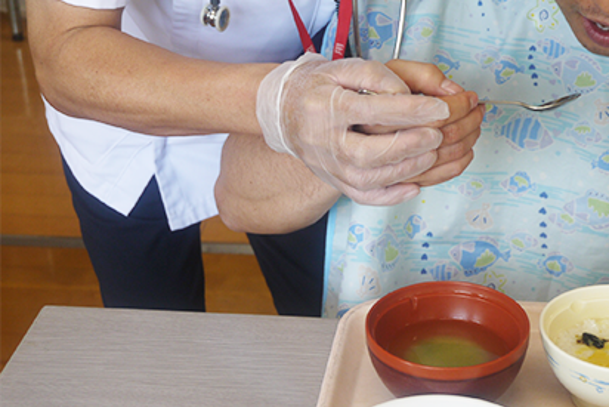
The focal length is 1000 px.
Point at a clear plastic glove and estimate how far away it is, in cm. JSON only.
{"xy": [333, 119], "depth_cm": 75.1}
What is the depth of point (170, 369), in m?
0.810
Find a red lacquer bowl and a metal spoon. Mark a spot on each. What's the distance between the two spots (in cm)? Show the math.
Red lacquer bowl: at (445, 310), depth: about 76.4 cm
Metal spoon: at (521, 104), depth: about 79.8 cm
Gap in the image plane: about 17.3 cm
Depth gap = 79.8 - 76.4 = 3.4 cm
Straight-line distance = sqrt(gap in the image plane^2 + depth gap^2) = sqrt(17.3^2 + 3.4^2) = 17.6 cm
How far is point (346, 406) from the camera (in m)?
0.730
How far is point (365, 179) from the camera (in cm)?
78.0
